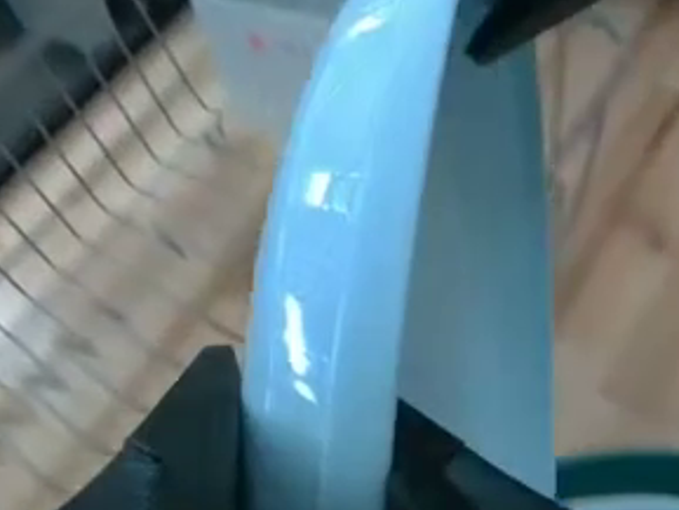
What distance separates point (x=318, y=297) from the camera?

8.1 cm

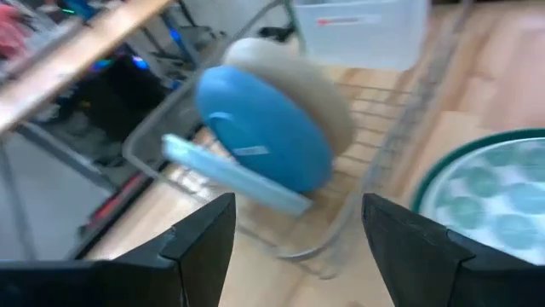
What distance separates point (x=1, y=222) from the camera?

228.6 cm

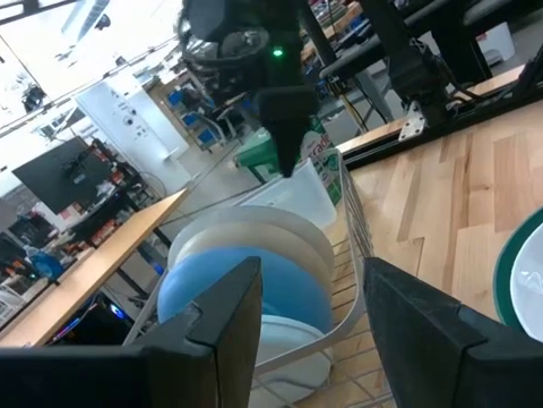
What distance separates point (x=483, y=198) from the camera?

47.3 cm

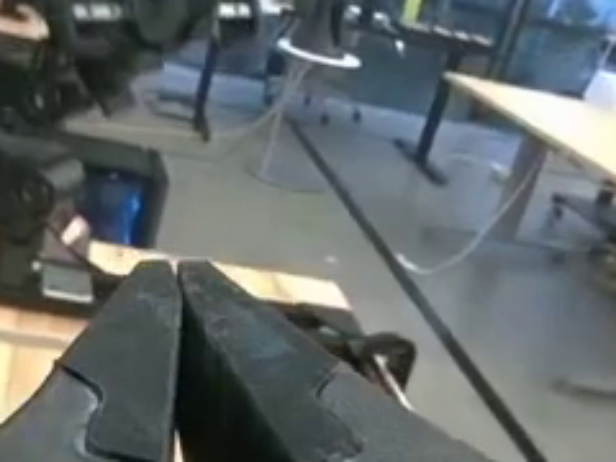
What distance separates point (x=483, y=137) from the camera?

501.2 cm

